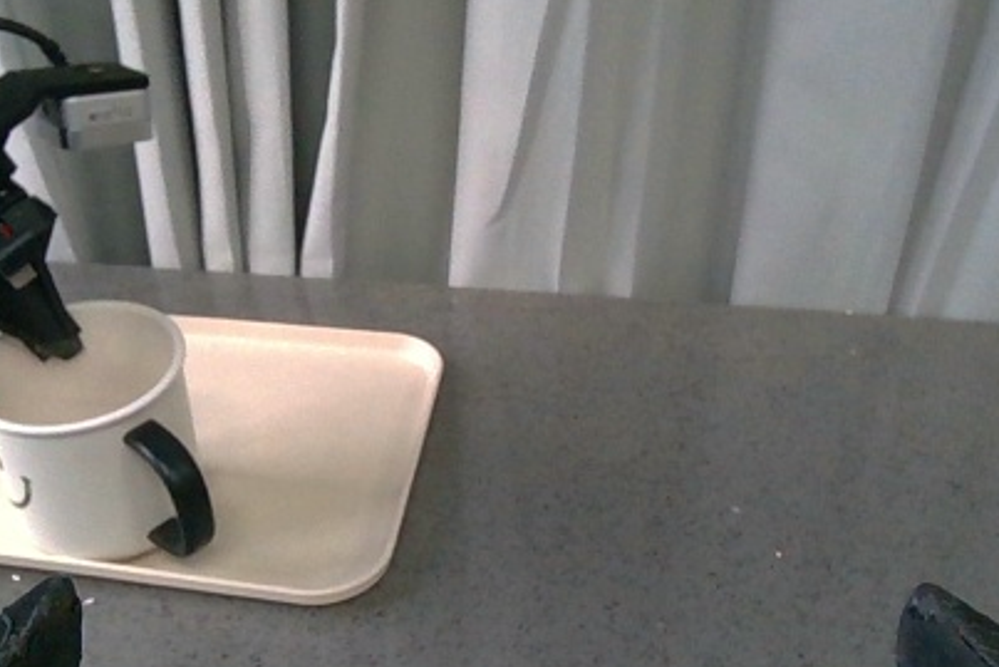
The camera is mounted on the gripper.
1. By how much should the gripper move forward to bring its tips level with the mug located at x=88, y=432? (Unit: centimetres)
26 cm
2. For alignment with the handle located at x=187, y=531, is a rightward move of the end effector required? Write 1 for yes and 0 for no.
0
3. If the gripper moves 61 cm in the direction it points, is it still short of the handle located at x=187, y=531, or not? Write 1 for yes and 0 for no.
0
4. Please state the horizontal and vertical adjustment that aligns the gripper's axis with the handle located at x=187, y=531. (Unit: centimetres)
left: 11 cm / down: 20 cm
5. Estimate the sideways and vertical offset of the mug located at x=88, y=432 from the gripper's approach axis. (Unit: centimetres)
left: 14 cm / down: 15 cm
